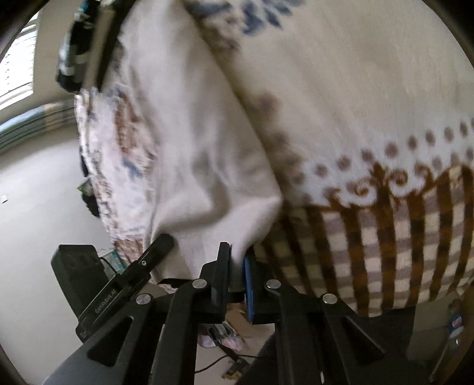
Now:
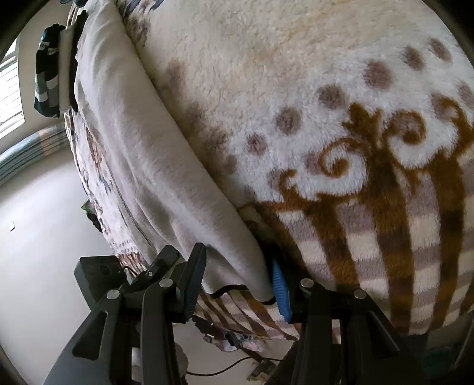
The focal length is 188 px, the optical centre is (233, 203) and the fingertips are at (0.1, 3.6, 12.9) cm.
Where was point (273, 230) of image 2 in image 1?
[311, 226]
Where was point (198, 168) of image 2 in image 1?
[271, 175]
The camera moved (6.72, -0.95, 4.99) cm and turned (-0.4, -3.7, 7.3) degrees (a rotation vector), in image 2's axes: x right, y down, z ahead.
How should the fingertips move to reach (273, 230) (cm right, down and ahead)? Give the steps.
In image 1: (311, 226)
Lens distortion: too large to triangulate
Depth ~ 11.0 cm
Right of the camera = (x - centre x) * depth / focal length = (273 - 233) * 11.0 / 188 = 2.3 cm
Down from the camera = (y - centre y) * depth / focal length = (230 - 203) * 11.0 / 188 = 1.6 cm
From the fingertips = (right, down, depth) - fingertips = (2.3, 1.6, 11.0) - (0.1, 3.6, 12.9) = (2.2, -2.0, -1.9) cm
Would closing now pinch that exact spot? no
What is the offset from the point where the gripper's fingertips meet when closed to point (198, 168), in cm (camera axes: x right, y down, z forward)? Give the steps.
In image 1: (271, 175)
Lens distortion: small
Without the rotation = (271, 175) rotated by (0.4, 3.7, -7.3) degrees = (280, 168)
Disparity in x = 280 - 198 = 82 px
Pixels from centre = 280 - 233 = 47 px
Depth = (focal length * move right - pixels from centre * move ahead) / disparity = (188 * 6.72 - 47 * 4.99) / 82 = (1263.36 - 234.53) / 82 = 1028.83 / 82 = 12.5 cm
Right of the camera = (x - centre x) * depth / focal length = (198 - 233) * 12.5 / 188 = -2.3 cm
Down from the camera = (y - centre y) * depth / focal length = (168 - 203) * 12.5 / 188 = -2.3 cm
From the fingertips = (right, down, depth) - fingertips = (-2.3, -2.3, 12.5) - (0.1, 3.6, 12.9) = (-2.4, -5.9, -0.4) cm
Would closing now pinch that exact spot? no
